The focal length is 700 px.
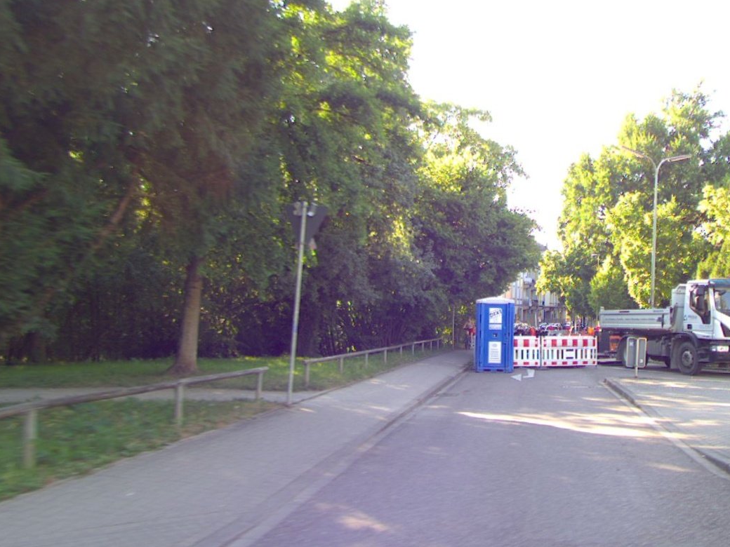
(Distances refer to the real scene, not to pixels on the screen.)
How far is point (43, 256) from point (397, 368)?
12.1 meters

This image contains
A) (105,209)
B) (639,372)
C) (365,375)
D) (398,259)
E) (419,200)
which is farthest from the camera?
(419,200)

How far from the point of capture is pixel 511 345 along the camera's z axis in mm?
21256

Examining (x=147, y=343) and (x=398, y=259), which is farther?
(x=147, y=343)

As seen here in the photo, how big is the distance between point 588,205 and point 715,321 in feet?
118

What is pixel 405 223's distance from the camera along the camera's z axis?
24548 mm

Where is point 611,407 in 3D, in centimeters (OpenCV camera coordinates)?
(419, 219, 1136)

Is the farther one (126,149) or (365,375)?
(365,375)

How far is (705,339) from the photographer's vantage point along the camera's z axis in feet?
63.8

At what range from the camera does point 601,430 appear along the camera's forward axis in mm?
9034

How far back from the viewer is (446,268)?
30813mm

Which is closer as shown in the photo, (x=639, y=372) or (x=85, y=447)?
(x=85, y=447)

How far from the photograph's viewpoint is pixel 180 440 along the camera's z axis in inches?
311

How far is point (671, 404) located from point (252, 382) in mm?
7807

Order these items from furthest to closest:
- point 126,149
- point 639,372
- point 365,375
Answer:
point 639,372
point 365,375
point 126,149

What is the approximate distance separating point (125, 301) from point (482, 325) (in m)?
12.9

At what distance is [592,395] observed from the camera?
1351 cm

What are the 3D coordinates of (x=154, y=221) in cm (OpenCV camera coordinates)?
(-292, -69, 1027)

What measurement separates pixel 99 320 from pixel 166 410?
715 inches

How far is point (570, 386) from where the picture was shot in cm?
1559

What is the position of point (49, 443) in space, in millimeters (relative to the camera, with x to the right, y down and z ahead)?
(-2976, 1569, 6903)

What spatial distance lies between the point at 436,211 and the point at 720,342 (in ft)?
40.0

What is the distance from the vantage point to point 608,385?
15.7 m
